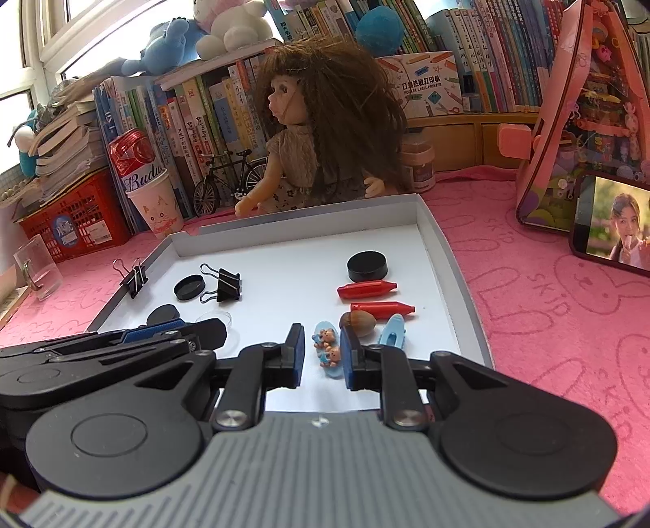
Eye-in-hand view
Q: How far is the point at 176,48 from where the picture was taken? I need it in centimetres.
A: Roughly 39.1cm
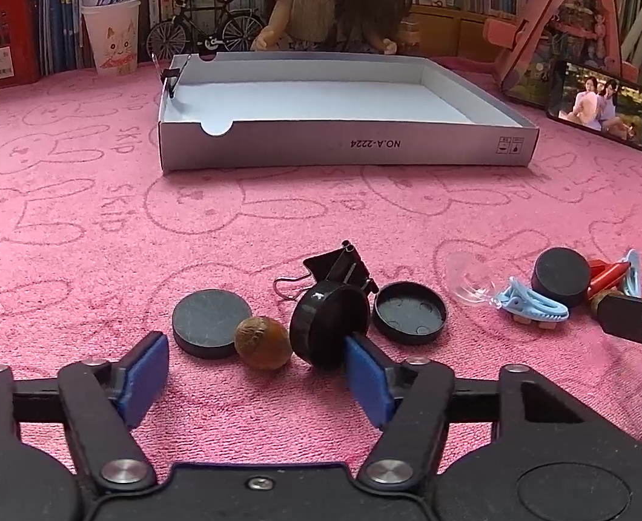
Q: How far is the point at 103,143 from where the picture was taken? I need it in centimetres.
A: Roughly 32.1cm
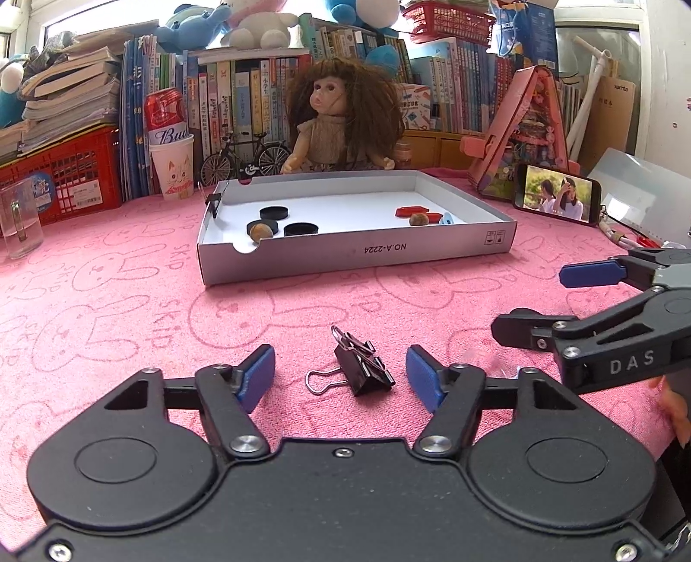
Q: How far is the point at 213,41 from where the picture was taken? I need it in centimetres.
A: Roughly 47.9cm
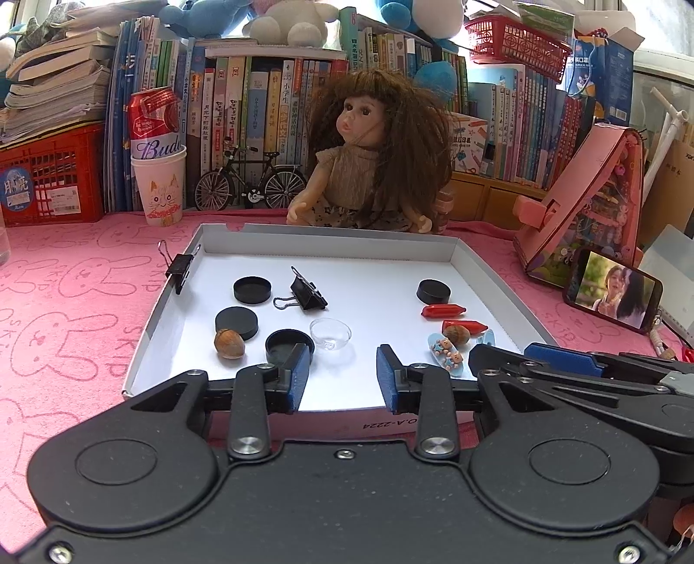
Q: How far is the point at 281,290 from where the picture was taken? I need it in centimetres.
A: Roughly 29.1cm
